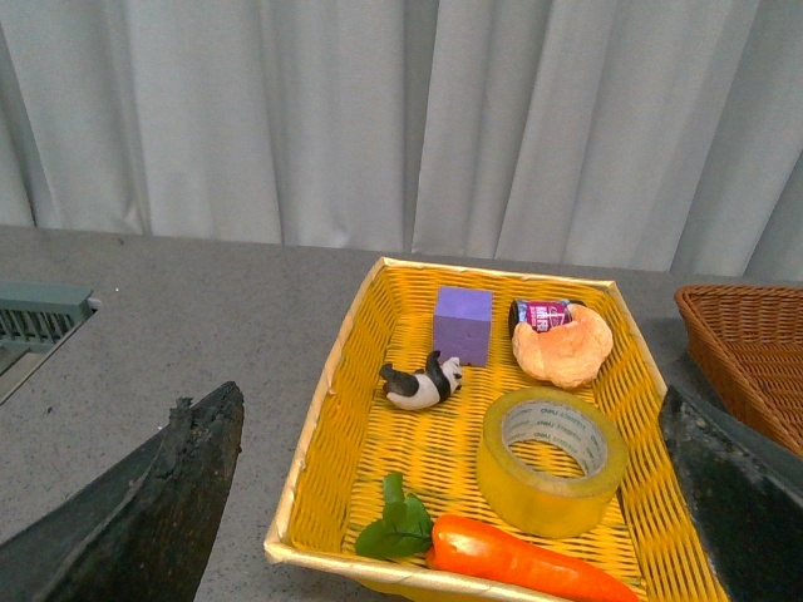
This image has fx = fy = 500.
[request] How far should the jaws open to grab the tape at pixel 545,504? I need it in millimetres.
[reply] ~102 mm
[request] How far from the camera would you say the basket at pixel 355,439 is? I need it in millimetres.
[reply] ~416 mm
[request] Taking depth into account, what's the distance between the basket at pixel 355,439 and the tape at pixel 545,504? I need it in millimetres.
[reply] ~157 mm
